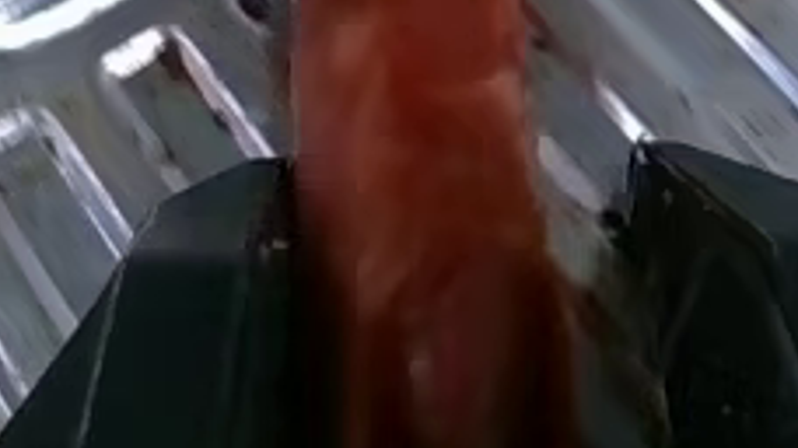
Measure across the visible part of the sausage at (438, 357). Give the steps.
Actual span ≈ 1.6 cm
Opposite edges: (300, 354), (573, 360)
Span in pixels = √((573 - 300)² + (360 - 354)²) = 273 px
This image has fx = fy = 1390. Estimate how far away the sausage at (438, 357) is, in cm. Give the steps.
Distance = focal length × actual span / span in pixels = 1390 × 1.6 / 273 = 8.1 cm
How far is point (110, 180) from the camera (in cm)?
11.3
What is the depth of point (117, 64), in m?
0.12
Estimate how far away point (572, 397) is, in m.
0.08
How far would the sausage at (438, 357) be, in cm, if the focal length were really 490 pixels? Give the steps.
Distance = focal length × actual span / span in pixels = 490 × 1.6 / 273 = 2.9 cm
